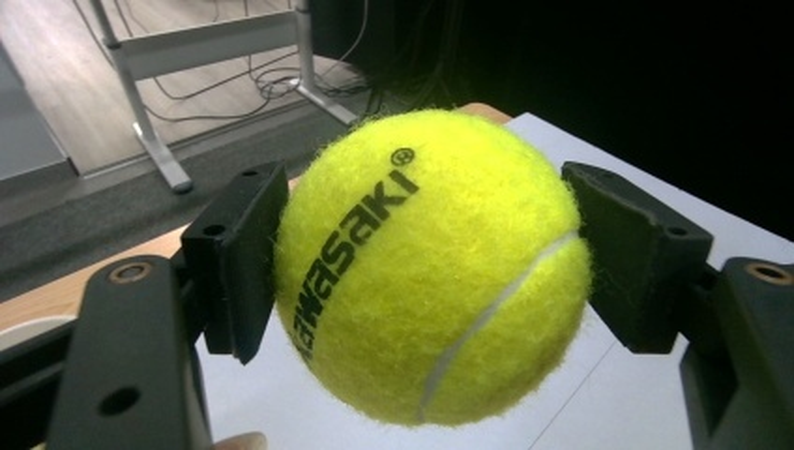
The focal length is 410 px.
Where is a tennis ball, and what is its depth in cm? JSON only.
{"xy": [433, 257], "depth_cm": 7.1}
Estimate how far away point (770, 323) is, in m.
0.060
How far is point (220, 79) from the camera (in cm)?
216.8
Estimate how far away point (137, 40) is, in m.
1.447
